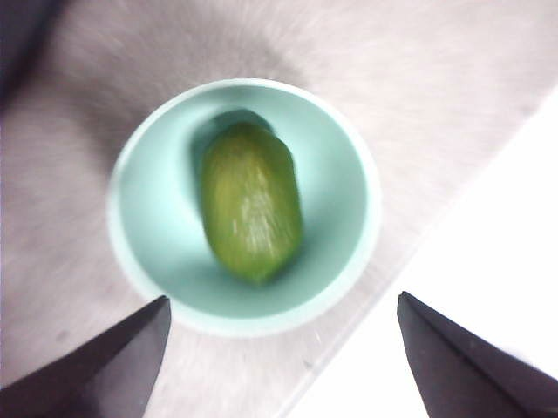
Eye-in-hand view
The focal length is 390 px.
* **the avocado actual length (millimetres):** 83
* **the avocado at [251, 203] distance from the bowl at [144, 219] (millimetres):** 56
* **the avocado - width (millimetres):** 48
